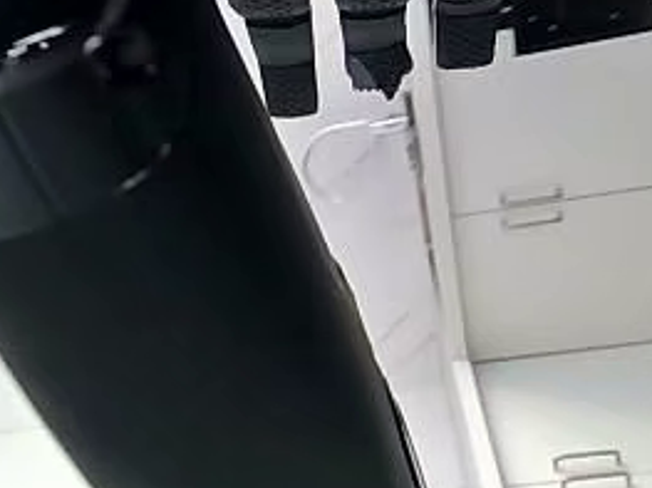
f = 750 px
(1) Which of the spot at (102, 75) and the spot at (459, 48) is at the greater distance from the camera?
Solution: The spot at (459, 48)
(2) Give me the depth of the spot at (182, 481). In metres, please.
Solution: 0.08 metres
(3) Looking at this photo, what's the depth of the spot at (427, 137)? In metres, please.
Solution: 1.55 metres
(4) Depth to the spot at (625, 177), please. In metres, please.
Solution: 1.62 metres
